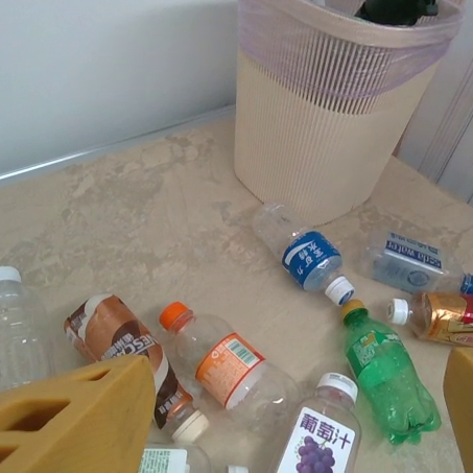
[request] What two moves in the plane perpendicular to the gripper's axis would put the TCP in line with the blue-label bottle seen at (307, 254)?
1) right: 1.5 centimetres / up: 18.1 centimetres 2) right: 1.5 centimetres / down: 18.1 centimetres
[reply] 2
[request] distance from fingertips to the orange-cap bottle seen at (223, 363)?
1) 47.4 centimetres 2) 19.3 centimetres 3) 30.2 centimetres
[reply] 3
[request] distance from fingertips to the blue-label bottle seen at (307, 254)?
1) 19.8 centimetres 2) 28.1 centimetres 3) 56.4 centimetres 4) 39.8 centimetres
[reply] 4
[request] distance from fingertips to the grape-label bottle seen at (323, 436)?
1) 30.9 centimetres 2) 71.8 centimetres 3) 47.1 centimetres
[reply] 1
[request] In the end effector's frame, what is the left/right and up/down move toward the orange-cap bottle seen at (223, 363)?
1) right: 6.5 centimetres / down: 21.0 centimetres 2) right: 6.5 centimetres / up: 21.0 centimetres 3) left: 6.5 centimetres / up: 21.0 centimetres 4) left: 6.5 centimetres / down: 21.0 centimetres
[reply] 4
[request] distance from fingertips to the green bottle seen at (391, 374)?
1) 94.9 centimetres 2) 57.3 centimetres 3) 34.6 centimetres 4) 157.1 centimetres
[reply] 3
